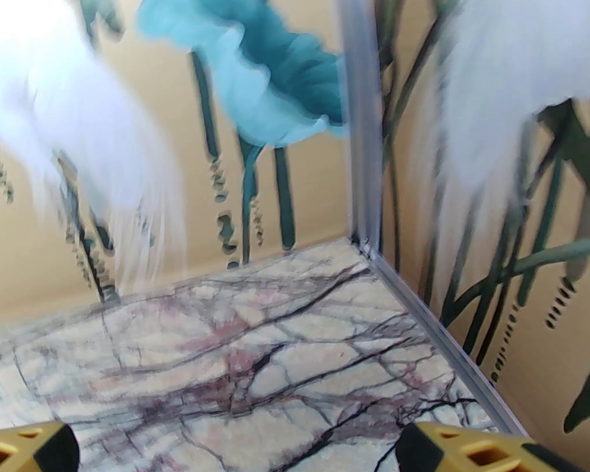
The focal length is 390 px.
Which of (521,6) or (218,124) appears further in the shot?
(218,124)

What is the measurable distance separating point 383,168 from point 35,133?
0.468 m

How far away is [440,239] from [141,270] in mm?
407

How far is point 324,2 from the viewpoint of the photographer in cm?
43.4

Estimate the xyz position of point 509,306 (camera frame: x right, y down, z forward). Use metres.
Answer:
(0.223, 0.071, 0.344)

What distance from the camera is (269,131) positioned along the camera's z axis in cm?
49.6

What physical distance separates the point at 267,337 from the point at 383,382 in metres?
0.143

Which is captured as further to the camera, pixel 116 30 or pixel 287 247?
pixel 287 247

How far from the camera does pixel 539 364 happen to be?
301mm

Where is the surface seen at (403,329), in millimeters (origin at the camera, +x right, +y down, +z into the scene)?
(125, 105, 420)

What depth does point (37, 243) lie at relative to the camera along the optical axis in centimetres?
44.6

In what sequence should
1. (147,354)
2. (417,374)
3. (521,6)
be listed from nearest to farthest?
(521,6)
(417,374)
(147,354)

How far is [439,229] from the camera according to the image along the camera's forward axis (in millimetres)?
445

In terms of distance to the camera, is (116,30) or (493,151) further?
(116,30)

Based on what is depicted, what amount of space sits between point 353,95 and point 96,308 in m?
0.464

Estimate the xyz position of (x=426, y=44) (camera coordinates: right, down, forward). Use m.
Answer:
(0.149, -0.203, 0.360)

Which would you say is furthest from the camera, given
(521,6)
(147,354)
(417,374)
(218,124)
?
(218,124)

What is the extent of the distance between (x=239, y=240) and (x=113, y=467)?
0.358 meters

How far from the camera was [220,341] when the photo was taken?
1.398 ft

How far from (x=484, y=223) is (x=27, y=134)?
21.06 inches

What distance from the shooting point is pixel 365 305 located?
1.499 feet

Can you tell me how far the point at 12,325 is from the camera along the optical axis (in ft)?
1.478

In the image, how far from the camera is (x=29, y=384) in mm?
361
